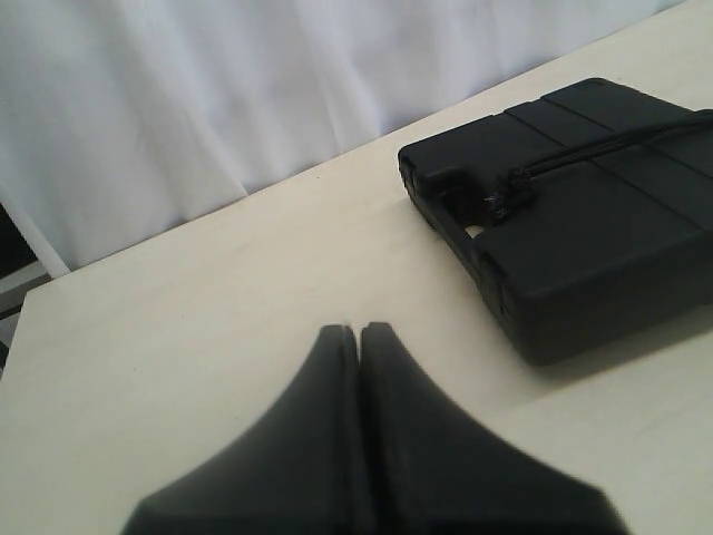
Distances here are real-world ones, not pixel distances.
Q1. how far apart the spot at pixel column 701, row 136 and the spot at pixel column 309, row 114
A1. I'd say 40.7 cm.

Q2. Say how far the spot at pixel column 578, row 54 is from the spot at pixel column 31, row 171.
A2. Straight line: 67.6 cm.

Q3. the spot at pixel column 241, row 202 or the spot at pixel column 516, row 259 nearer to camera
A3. Closer: the spot at pixel column 516, row 259

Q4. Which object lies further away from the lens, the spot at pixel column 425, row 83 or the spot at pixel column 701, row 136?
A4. Farther: the spot at pixel column 425, row 83

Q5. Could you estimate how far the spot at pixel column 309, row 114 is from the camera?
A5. 65.1 cm from the camera.

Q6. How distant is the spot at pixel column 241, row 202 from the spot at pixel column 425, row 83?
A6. 27.4 cm or so.

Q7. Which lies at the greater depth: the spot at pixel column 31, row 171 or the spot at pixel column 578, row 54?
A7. The spot at pixel column 578, row 54 is further.

